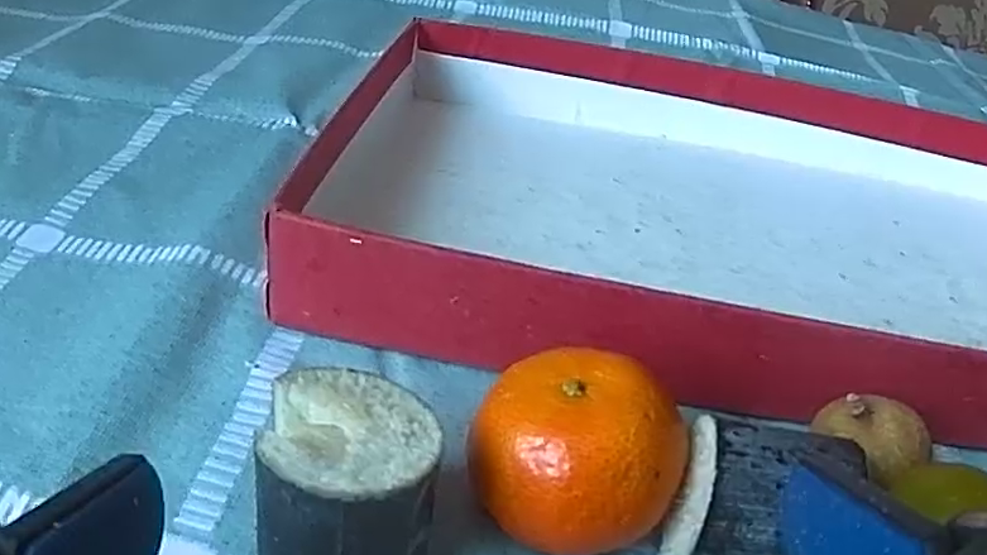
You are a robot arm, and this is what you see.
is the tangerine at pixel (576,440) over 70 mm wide nope
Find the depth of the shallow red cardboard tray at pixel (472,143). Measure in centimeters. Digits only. 36.1
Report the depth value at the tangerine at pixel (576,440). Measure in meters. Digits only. 0.173
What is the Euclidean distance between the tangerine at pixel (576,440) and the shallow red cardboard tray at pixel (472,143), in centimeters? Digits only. 20.3
